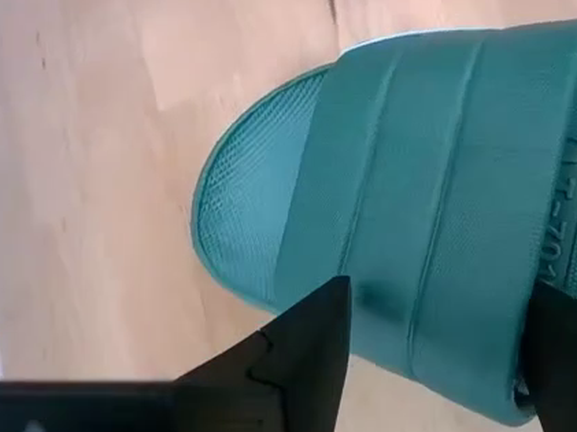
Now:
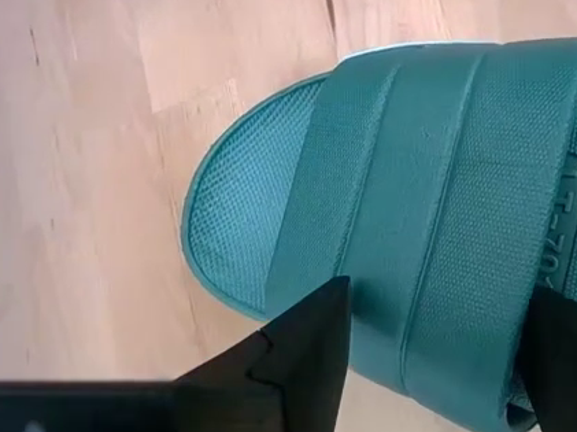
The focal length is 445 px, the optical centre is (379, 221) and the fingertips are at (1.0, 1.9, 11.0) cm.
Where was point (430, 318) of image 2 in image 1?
[435, 307]
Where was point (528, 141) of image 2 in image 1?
[528, 129]
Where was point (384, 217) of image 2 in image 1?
[388, 206]
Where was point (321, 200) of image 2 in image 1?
[326, 192]
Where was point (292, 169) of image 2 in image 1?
[297, 162]
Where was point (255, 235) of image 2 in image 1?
[263, 228]
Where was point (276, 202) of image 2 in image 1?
[282, 194]
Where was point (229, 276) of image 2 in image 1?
[239, 269]
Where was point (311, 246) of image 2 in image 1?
[318, 237]
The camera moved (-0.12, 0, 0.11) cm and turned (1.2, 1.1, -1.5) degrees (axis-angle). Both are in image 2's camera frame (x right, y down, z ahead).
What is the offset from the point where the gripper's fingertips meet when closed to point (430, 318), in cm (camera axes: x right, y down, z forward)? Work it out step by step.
In image 1: (435, 307)
Lens distortion: small
Without the rotation = (435, 307) rotated by (-1.2, -1.1, 1.5) degrees = (424, 318)
Disparity in x = 424 - 430 = -6 px, too small to triangulate
Estimated depth: about 10.1 cm
Right of the camera = (x - centre x) * depth / focal length = (430 - 379) * 10.1 / 445 = 1.2 cm
Down from the camera = (y - centre y) * depth / focal length = (318 - 221) * 10.1 / 445 = 2.2 cm
Offset = (right, down, depth) - fingertips = (1.2, 2.2, 10.1) - (1.0, 1.9, 11.0) = (0.2, 0.3, -0.9) cm
If I closed now, would that point be between the fingertips? yes
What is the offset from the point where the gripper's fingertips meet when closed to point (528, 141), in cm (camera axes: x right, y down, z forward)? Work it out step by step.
In image 1: (528, 129)
Lens distortion: small
Without the rotation = (528, 129) rotated by (-1.2, -1.1, 1.5) degrees = (520, 143)
Disparity in x = 520 - 528 = -8 px, too small to triangulate
Estimated depth: about 9.9 cm
Right of the camera = (x - centre x) * depth / focal length = (528 - 379) * 9.9 / 445 = 3.3 cm
Down from the camera = (y - centre y) * depth / focal length = (141 - 221) * 9.9 / 445 = -1.8 cm
Offset = (right, down, depth) - fingertips = (3.3, -1.8, 9.9) - (1.0, 1.9, 11.0) = (2.3, -3.7, -1.1) cm
If I closed now, would that point be between the fingertips? no
